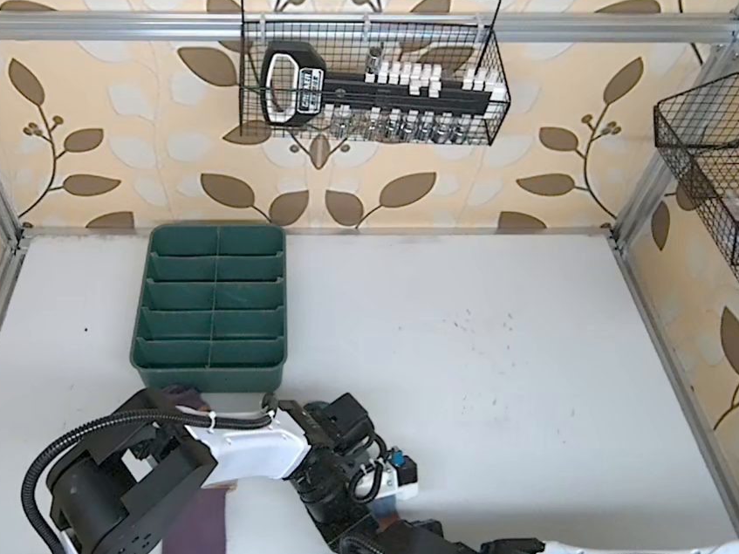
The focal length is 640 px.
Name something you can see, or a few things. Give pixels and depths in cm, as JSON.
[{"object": "black socket set tool", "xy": [297, 88], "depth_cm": 85.2}]
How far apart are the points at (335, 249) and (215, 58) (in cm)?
42.7
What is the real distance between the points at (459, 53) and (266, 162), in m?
0.365
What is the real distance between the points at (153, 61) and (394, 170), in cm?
45.4
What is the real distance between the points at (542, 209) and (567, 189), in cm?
5.7
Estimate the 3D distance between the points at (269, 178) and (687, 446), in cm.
78.9
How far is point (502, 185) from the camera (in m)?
1.181
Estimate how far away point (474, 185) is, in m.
1.181
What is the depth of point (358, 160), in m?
1.139
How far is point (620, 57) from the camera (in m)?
0.982
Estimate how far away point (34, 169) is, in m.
1.157
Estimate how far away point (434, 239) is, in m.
1.220
